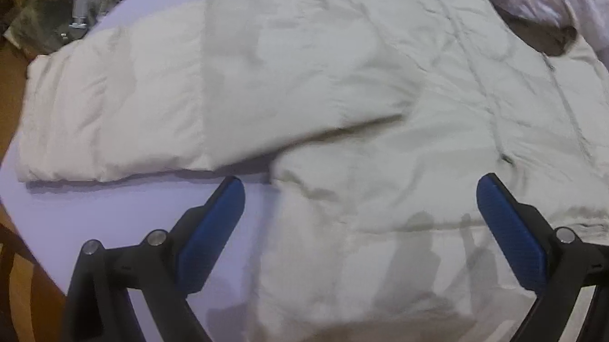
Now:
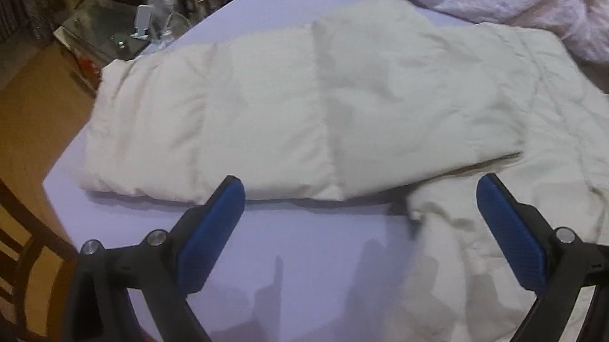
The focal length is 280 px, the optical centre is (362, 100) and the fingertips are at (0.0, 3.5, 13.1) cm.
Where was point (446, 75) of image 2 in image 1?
[318, 34]
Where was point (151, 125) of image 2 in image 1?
[64, 113]
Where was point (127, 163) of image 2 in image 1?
[47, 151]
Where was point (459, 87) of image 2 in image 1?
[330, 45]
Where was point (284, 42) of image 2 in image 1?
[176, 17]
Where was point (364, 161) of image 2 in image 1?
[229, 129]
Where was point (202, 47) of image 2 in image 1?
[107, 33]
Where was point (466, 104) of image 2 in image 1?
[335, 63]
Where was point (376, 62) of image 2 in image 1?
[250, 27]
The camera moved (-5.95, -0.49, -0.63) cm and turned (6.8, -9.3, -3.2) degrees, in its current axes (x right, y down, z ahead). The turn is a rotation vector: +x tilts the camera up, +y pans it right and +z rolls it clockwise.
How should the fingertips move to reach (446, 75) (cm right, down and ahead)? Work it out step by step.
Match in image 1: (318, 34)
Lens distortion: small
Without the rotation = (318, 34) rotated by (-6.8, 9.3, 3.2) degrees = (367, 68)
Disparity in x = 367 - 446 = -79 px
Pixels from centre = 367 - 362 = 5 px
Depth = (focal length * move right - pixels from centre * move ahead) / disparity = (280 * (-5.95) - 5 * (-0.63)) / (-79) = (-1666 - (-3.15)) / (-79) = -1662.85 / (-79) = 21.0 cm
Right of the camera ~ 6.5 cm
Down from the camera ~ -1.9 cm
Offset = (right, down, depth) - fingertips = (6.5, -1.9, 21.0) - (0.0, 3.5, 13.1) = (6.5, -5.4, 7.9) cm
Would the fingertips close on that exact spot? no
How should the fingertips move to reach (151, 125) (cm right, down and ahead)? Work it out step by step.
Match in image 1: (64, 113)
Lens distortion: too large to triangulate
Depth ~ 17.2 cm
Right of the camera ~ -16.5 cm
Down from the camera ~ 1.9 cm
Offset = (right, down, depth) - fingertips = (-16.5, 1.9, 17.2) - (0.0, 3.5, 13.1) = (-16.5, -1.6, 4.1) cm
Would the fingertips close on that exact spot? no
